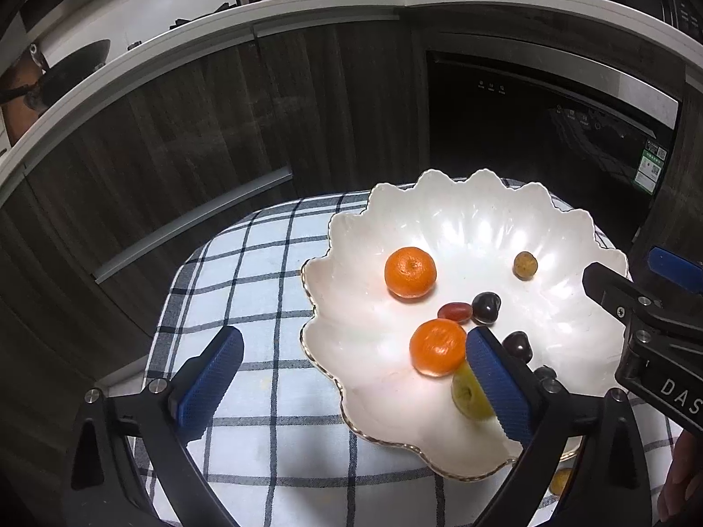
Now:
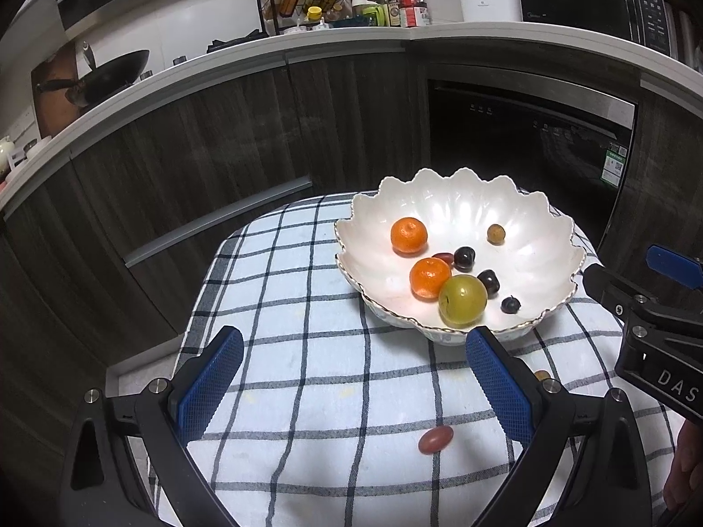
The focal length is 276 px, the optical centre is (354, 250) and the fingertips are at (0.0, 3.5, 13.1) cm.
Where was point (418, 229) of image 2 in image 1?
[423, 269]
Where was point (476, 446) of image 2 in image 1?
out of view
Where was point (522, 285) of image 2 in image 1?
[559, 344]
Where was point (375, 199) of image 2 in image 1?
[364, 217]
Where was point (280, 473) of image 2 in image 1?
out of view
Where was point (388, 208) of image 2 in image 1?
[381, 230]
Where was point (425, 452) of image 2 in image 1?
out of view
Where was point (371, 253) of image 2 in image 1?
[358, 301]
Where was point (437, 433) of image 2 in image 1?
out of view
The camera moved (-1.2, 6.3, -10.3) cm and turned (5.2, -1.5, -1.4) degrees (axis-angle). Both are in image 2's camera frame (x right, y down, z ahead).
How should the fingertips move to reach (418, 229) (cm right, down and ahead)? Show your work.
Same point in image 1: (423, 269)
Lens distortion: small
With the camera's turn undone = (423, 269) rotated by (-5.2, 1.5, 1.4) degrees = (431, 296)
Shift in y = 296 - 229 = 67 px
Pixels from centre = 296 - 250 = 46 px
Depth = (focal length × move down - pixels from centre × move ahead) / shift = (276 × 6.3 - 46 × (-10.3)) / 67 = (1738.8 - (-473.8)) / 67 = 2212.6 / 67 = 33.0 cm
Right of the camera = (x - centre x) × depth / focal length = (418 - 354) × 33.0 / 276 = 7.7 cm
Down from the camera = (y - centre y) × depth / focal length = (229 - 250) × 33.0 / 276 = -2.5 cm
From the fingertips = (right, down, depth) - fingertips = (7.7, -2.5, 33.0) - (0.0, 3.5, 13.1) = (7.7, -6.0, 19.9) cm
If I closed now, would that point be between the fingertips? no
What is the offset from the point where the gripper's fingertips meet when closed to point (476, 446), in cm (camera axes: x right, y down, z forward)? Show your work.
Same point in image 1: out of view, so can't triangulate
Depth by eye ≈ 16.3 cm
Right of the camera ≈ 9.8 cm
Down from the camera ≈ 15.7 cm
From the fingertips = (right, down, depth) - fingertips = (9.8, 15.7, 16.3) - (0.0, 3.5, 13.1) = (9.8, 12.2, 3.2) cm
If I closed now, would that point be between the fingertips? no
